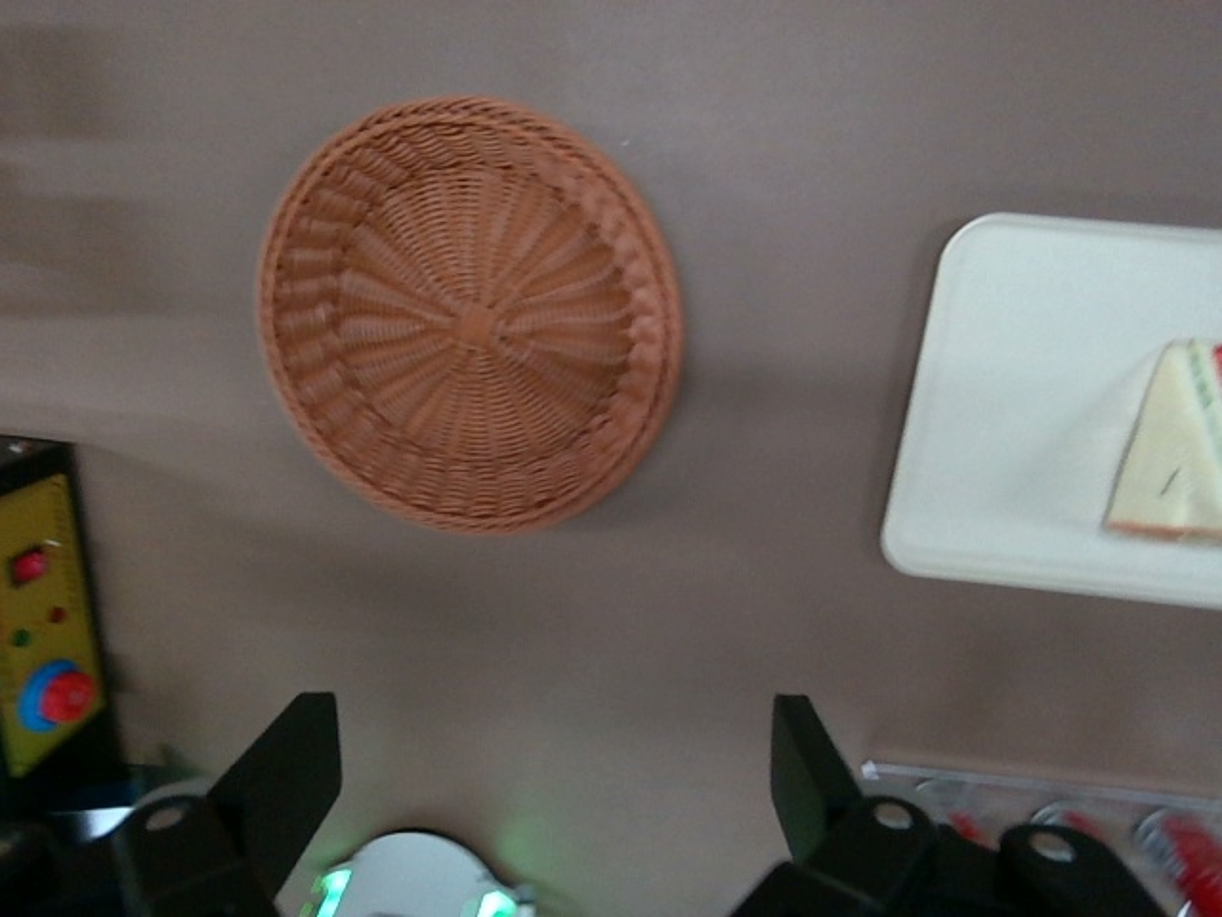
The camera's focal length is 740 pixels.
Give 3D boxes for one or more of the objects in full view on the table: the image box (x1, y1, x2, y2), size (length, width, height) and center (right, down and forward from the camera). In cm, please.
brown wicker basket: [260, 97, 682, 533]; [28.2, 28.1, 6.0]; [-9.6, -9.1, 52.4] cm

